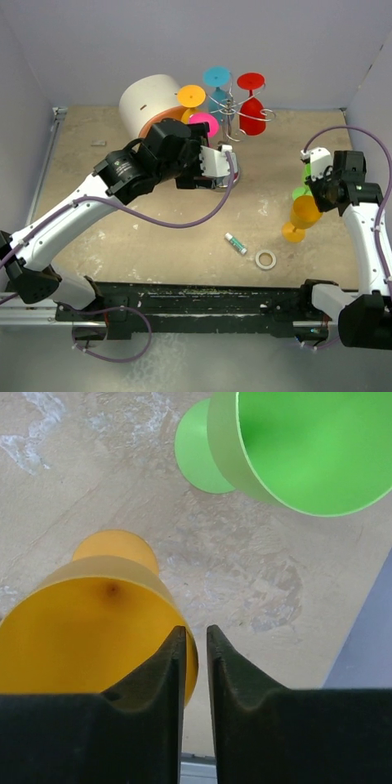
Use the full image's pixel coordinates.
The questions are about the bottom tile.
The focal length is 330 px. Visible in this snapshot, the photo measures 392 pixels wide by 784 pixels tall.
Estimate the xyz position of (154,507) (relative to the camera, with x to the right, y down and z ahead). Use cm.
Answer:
(-3.5, -6.9, 27.7)

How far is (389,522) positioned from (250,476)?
0.899 ft

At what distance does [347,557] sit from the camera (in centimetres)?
33.3

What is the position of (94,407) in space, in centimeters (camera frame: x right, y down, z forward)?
(-7.7, -13.7, 24.5)

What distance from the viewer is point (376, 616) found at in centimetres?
36.5

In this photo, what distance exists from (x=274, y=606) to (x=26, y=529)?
0.784 ft

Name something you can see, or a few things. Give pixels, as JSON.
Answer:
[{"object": "orange wine glass", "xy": [84, 629]}, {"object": "green glass", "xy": [324, 438]}]

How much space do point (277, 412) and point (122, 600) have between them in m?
0.157

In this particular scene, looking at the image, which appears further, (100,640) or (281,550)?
(281,550)

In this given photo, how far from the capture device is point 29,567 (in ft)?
0.889

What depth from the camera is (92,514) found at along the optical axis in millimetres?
269

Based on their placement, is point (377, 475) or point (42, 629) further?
point (42, 629)

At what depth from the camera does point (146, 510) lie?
0.908 feet

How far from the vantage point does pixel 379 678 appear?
348mm

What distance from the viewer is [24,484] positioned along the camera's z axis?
9.88 inches

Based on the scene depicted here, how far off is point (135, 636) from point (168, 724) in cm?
13.3

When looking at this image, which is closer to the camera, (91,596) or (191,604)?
(91,596)

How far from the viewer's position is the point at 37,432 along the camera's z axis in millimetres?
242
